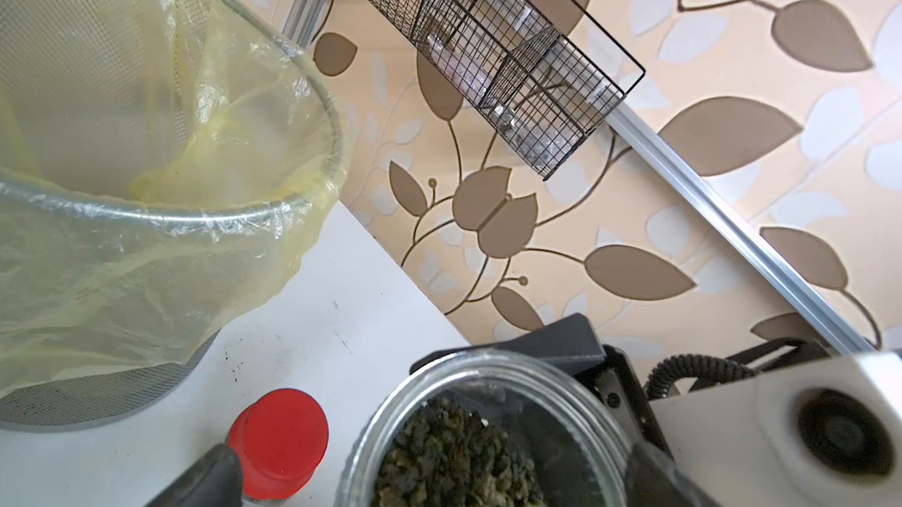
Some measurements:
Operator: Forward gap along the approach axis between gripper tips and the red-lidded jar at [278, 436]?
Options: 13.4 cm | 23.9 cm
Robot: 13.4 cm
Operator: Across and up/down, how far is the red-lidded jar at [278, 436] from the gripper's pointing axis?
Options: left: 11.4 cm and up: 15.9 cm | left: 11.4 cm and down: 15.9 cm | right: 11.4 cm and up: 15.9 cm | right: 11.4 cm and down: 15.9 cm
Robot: left: 11.4 cm and down: 15.9 cm
